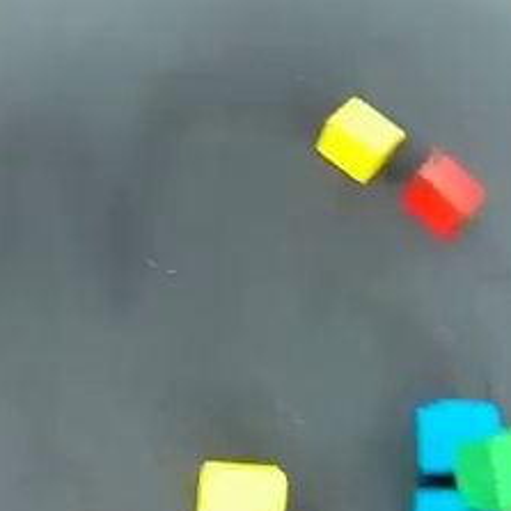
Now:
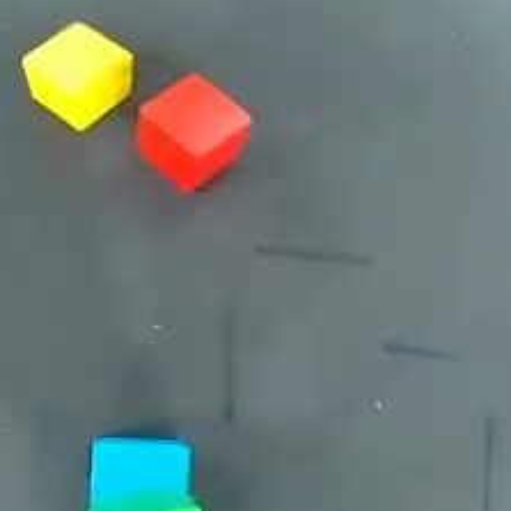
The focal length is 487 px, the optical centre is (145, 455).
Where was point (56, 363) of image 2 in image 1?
[382, 351]
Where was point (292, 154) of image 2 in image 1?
[487, 212]
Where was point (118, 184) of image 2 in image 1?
[396, 225]
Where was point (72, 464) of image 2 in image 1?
[400, 427]
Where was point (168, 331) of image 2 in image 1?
[446, 332]
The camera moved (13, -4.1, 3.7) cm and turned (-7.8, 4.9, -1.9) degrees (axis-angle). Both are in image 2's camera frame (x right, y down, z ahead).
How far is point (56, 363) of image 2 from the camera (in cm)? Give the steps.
Match in image 1: (382, 351)
Lens distortion: too large to triangulate
Estimated depth ≈ 17.3 cm
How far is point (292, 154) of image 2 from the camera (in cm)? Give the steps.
Match in image 1: (487, 212)
Lens distortion: too large to triangulate
Estimated depth ≈ 16.7 cm
